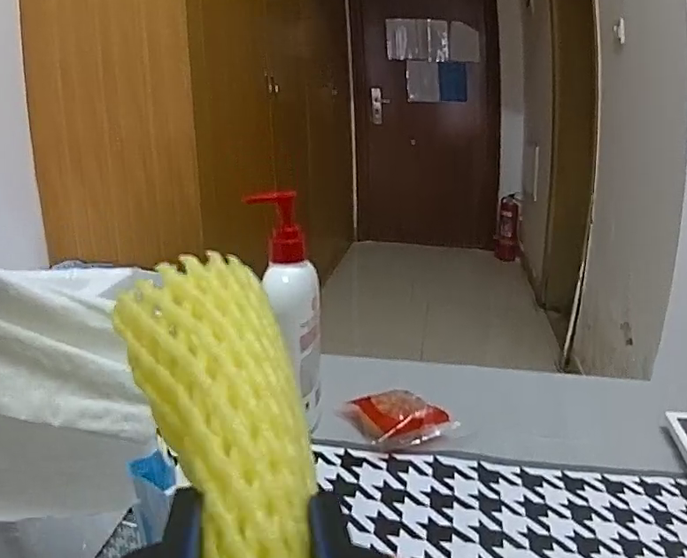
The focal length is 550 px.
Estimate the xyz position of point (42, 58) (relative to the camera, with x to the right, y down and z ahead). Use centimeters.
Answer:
(-89.0, -72.8, 140.5)

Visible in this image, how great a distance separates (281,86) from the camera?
2166 mm

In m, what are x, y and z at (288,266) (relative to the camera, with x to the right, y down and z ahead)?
(-0.041, -0.010, 0.401)

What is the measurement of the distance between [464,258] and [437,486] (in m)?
3.409

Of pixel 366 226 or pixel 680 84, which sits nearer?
pixel 680 84

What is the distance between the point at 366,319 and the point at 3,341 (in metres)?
2.517

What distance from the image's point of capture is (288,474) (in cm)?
10.6

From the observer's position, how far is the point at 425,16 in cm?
345.6

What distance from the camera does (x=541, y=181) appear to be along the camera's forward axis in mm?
2939

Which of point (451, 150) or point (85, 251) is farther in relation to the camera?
point (451, 150)

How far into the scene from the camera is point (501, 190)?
3.742m

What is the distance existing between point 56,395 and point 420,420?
310 mm

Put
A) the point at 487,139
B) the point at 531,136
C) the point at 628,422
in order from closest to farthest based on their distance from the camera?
the point at 628,422 → the point at 531,136 → the point at 487,139

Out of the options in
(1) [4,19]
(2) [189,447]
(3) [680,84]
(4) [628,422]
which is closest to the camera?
(2) [189,447]

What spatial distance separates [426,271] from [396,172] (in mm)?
855

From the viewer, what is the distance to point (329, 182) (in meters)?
3.146

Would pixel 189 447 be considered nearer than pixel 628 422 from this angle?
Yes

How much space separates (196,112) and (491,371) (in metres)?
1.170

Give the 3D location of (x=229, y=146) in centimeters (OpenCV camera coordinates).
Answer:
(-34.7, -42.7, 166.6)

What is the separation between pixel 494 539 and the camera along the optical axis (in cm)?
32.3

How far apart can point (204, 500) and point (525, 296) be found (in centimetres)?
308.7

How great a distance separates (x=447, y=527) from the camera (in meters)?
0.337

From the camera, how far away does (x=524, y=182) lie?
11.583 ft
